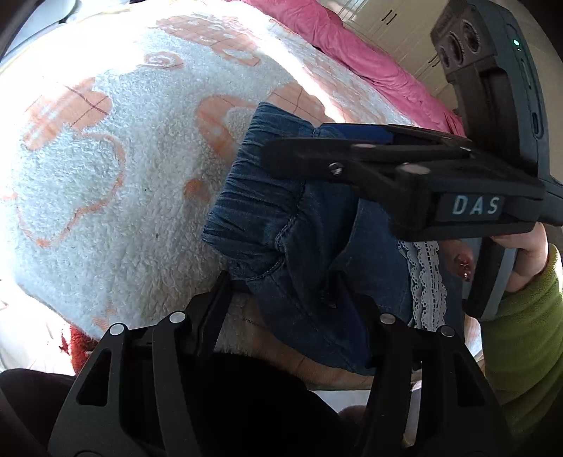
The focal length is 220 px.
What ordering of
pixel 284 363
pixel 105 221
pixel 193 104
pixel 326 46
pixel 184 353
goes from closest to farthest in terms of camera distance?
pixel 184 353, pixel 105 221, pixel 284 363, pixel 193 104, pixel 326 46

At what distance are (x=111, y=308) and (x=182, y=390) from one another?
6.7 cm

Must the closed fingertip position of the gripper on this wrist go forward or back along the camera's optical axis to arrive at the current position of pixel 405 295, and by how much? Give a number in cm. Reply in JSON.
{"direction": "forward", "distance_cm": 2.4}

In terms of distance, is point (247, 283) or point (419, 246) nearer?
point (247, 283)

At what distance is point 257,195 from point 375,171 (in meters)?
0.052

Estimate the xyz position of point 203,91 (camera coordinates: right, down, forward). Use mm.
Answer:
(-73, -123, 166)

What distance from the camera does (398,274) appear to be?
0.155 m

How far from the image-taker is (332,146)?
79 mm

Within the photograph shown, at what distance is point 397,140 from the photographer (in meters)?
0.127

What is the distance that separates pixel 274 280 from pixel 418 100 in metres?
1.019

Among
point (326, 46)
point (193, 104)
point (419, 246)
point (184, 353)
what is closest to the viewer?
point (184, 353)

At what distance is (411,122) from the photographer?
2.031 ft

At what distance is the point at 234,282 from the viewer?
0.354 ft

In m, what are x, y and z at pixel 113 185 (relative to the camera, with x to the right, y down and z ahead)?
(-0.097, -0.022, 0.096)

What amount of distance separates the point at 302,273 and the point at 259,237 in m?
0.029

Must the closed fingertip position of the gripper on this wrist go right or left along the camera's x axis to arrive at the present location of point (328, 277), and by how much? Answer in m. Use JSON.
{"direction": "right", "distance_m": 0.026}

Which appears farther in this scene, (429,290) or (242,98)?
(242,98)

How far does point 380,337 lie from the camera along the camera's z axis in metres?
0.067

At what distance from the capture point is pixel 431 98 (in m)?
0.790

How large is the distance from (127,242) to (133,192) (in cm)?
3.0

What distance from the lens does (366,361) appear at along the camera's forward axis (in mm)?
62

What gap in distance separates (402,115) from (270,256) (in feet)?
2.640

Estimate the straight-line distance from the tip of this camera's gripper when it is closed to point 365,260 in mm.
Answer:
56

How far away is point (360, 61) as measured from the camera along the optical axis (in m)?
0.599

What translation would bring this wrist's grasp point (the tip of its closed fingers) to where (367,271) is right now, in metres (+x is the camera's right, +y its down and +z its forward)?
(0.056, -0.004, 0.001)

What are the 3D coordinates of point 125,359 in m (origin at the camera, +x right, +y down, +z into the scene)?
(-0.052, 0.045, 0.047)
